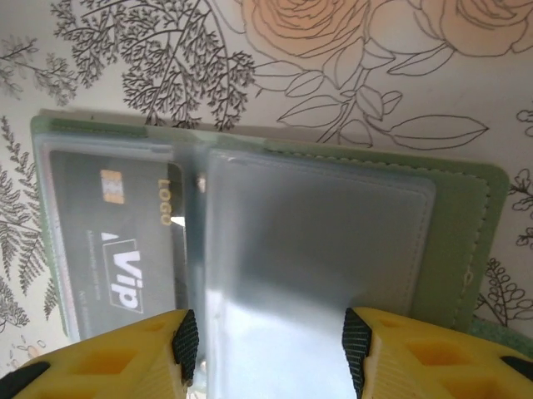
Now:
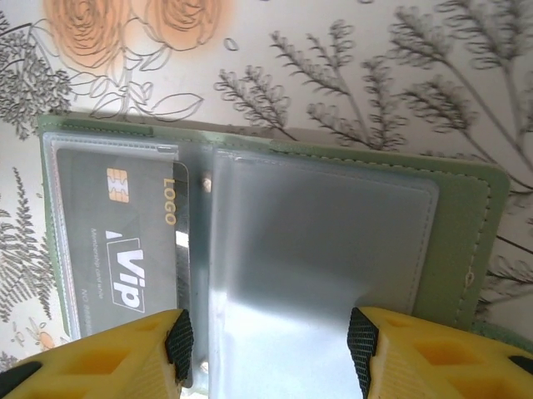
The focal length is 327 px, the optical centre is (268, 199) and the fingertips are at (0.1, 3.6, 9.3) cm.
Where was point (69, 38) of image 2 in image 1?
[270, 11]
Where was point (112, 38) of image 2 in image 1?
[348, 20]
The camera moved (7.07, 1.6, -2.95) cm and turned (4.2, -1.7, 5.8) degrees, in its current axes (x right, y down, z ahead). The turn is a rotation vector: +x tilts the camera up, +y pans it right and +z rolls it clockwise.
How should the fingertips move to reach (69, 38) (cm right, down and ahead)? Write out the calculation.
Match in image 1: (270, 11)
Lens distortion: small
With the camera's turn undone = (270, 11) rotated by (-4.2, 1.7, -5.8) degrees = (262, 42)
Shift in x = 262 - 69 = 193 px
Pixels from centre = 262 - 268 = -6 px
Depth = (focal length * move right - pixels from centre * move ahead) / shift = (327 * 7.07 - (-6) * (-2.95)) / 193 = (2311.89 - 17.7) / 193 = 2294.19 / 193 = 11.9 cm
Right of the camera ≈ -7.4 cm
Down from the camera ≈ -6.0 cm
From the fingertips = (right, down, depth) - fingertips = (-7.4, -6.0, 11.9) - (0.1, 3.6, 9.3) = (-7.5, -9.6, 2.6) cm
Would the fingertips close on that exact spot? no
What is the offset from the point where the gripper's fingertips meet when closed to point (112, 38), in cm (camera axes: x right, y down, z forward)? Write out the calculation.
Match in image 1: (348, 20)
Lens distortion: small
With the camera's turn undone = (348, 20) rotated by (-4.2, 1.7, -5.8) degrees = (338, 42)
Shift in x = 338 - 112 = 226 px
Pixels from centre = 338 - 268 = 70 px
Depth = (focal length * move right - pixels from centre * move ahead) / shift = (327 * 7.07 - 70 * (-2.95)) / 226 = (2311.89 - (-206.5)) / 226 = 2518.39 / 226 = 11.1 cm
Right of the camera = (x - centre x) * depth / focal length = (112 - 268) * 11.1 / 327 = -5.3 cm
Down from the camera = (y - centre y) * depth / focal length = (38 - 199) * 11.1 / 327 = -5.5 cm
From the fingertips = (right, down, depth) - fingertips = (-5.3, -5.5, 11.1) - (0.1, 3.6, 9.3) = (-5.4, -9.1, 1.8) cm
Would the fingertips close on that exact spot? no
